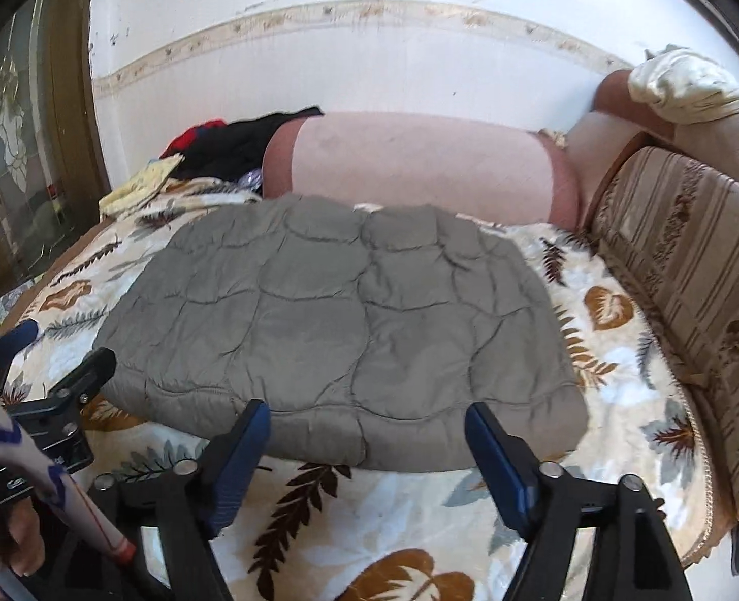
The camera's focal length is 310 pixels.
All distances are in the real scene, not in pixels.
Pixel (300, 461) and pixel (423, 161) are 62.0 cm apart.
Measured from the camera, the closer of pixel (325, 173) and pixel (309, 541) is pixel (309, 541).
Along the camera's viewing axis, pixel (423, 161) is 63.3 cm out.
Measured point to point, pixel (443, 190) and pixel (309, 541) are 67.4 cm apart.
Behind pixel (421, 558), at a greater camera distance, sits pixel (300, 461), by 5.8 cm.
As far as I can tell, pixel (443, 190) is 65.7 cm from the camera.
